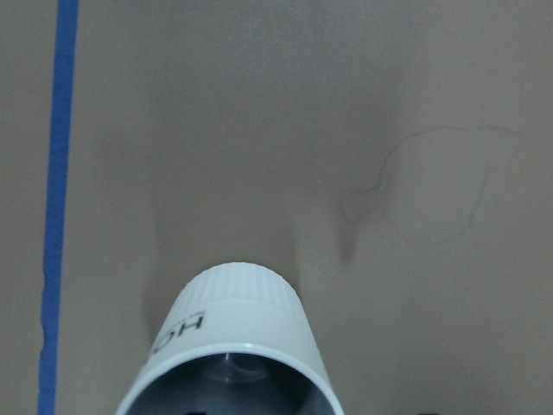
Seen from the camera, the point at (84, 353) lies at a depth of 23 centimetres.
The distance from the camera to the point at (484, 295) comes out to 24 centimetres.
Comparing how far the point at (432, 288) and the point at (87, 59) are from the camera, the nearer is the point at (87, 59).
